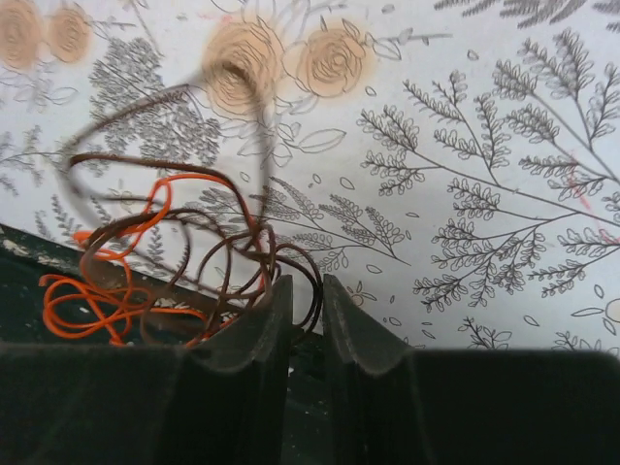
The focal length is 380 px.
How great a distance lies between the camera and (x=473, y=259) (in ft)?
0.471

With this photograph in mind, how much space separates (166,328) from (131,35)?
0.150 m

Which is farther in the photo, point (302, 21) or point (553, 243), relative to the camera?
point (302, 21)

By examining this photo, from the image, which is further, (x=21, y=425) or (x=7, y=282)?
(x=7, y=282)

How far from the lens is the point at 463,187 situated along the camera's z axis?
0.141 metres

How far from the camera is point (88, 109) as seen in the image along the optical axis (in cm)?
20.1

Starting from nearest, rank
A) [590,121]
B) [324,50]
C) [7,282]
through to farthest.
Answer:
[590,121] → [324,50] → [7,282]

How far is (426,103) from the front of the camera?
5.58 inches

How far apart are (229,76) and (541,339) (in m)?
0.165

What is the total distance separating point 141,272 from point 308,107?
125mm

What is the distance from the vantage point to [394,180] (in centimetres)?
15.0

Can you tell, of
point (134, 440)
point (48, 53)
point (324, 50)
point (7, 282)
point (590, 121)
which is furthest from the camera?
point (7, 282)

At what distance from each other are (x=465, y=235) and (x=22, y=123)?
0.810 ft

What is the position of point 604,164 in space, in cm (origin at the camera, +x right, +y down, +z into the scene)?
(9.8, -2.2, 12.5)

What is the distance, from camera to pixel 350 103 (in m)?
0.152

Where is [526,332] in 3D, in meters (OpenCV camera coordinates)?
(0.081, 0.037, 0.140)

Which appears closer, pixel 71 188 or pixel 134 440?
pixel 134 440

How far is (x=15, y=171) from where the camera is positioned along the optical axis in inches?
9.00

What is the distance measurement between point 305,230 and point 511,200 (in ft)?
0.267

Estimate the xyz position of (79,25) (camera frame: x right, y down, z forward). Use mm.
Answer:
(-119, -106, 195)

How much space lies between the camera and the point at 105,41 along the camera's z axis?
0.190 m

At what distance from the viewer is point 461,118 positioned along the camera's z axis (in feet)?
0.453

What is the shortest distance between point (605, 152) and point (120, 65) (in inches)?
8.28
